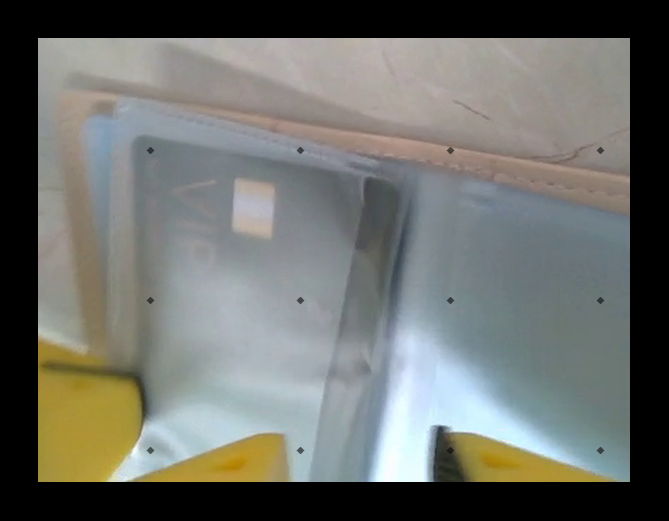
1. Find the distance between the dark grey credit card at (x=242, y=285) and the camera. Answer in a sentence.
Along the camera's viewing axis, the dark grey credit card at (x=242, y=285) is 4.5 inches out.
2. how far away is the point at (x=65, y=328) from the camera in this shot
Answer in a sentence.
From the lens, the point at (x=65, y=328) is about 6.5 inches away.
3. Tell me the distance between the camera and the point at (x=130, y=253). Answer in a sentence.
In this image, the depth of the point at (x=130, y=253) is roughly 5.0 inches.
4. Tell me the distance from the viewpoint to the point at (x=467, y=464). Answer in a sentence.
The distance between the camera and the point at (x=467, y=464) comes out to 3.0 inches.
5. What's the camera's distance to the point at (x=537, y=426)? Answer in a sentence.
Measured from the camera, the point at (x=537, y=426) is 3.9 inches away.
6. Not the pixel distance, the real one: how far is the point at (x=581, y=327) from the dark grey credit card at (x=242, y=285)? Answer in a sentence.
The distance separating the point at (x=581, y=327) and the dark grey credit card at (x=242, y=285) is roughly 2.5 inches.
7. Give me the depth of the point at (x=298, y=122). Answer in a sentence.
Measured from the camera, the point at (x=298, y=122) is 4.3 inches away.
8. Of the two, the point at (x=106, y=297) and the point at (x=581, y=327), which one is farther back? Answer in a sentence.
Depth comparison of the point at (x=106, y=297) and the point at (x=581, y=327): the farther is the point at (x=106, y=297).
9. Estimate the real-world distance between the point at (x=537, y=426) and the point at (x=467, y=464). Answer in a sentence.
A straight line from the point at (x=537, y=426) to the point at (x=467, y=464) would be 1.2 inches long.
